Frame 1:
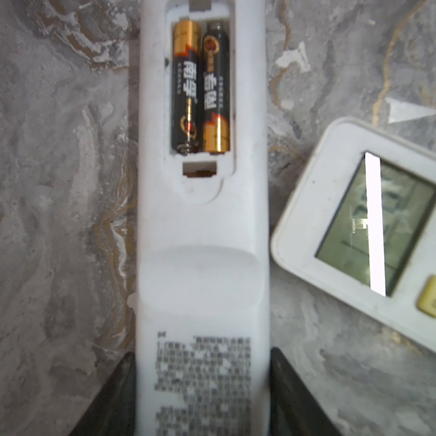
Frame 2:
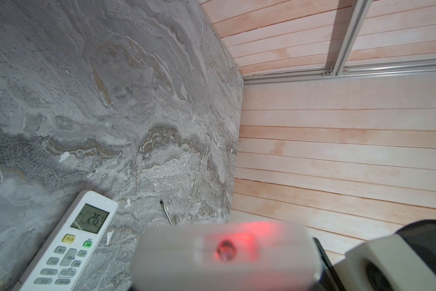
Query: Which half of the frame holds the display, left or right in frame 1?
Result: right
